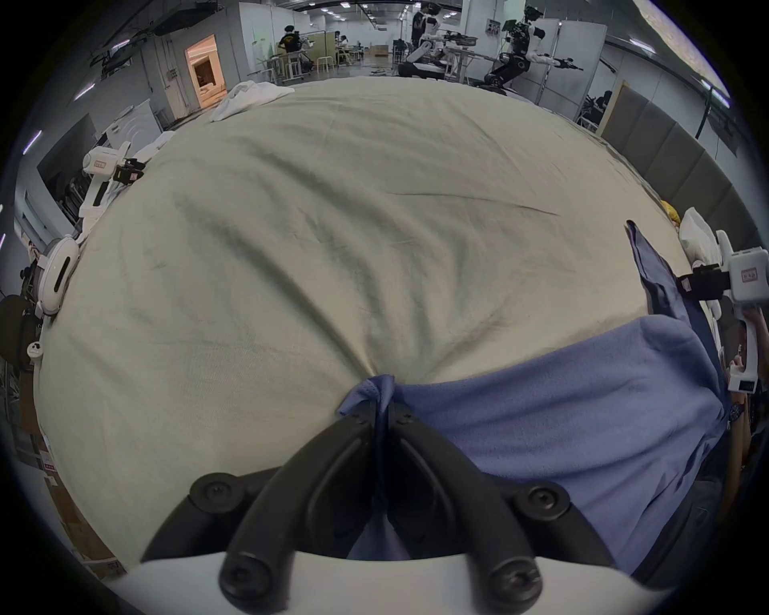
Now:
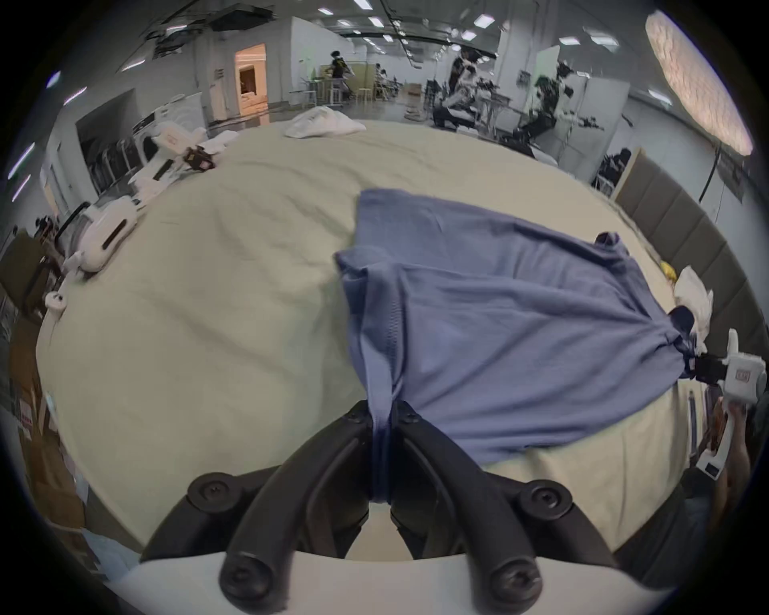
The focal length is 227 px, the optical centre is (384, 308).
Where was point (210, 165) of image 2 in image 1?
[139, 175]
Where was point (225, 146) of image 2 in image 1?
[158, 149]
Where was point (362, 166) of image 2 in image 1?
[261, 130]
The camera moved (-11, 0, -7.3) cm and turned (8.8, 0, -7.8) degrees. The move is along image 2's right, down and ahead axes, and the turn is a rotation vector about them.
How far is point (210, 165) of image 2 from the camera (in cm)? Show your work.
In image 1: (139, 175)
Lens distortion: too large to triangulate
Depth: about 37.7 cm
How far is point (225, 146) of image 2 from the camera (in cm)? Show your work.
In image 1: (158, 149)
Lens distortion: too large to triangulate
Depth: about 48.5 cm
